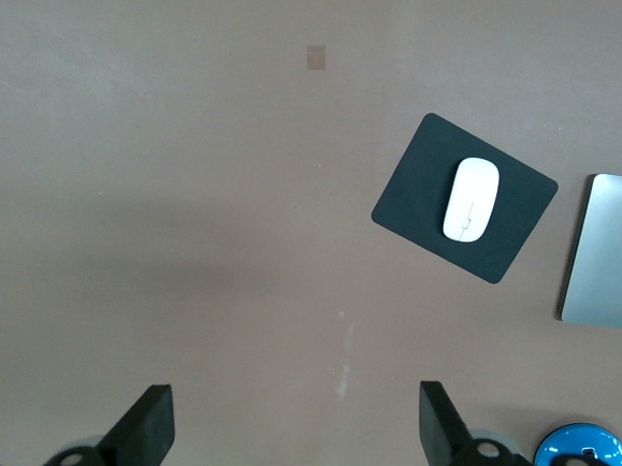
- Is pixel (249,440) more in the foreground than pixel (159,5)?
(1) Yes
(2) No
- 2
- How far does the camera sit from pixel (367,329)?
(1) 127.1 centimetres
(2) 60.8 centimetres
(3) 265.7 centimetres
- 2
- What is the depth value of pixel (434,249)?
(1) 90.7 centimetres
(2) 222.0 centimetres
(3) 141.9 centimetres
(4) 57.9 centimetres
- 4
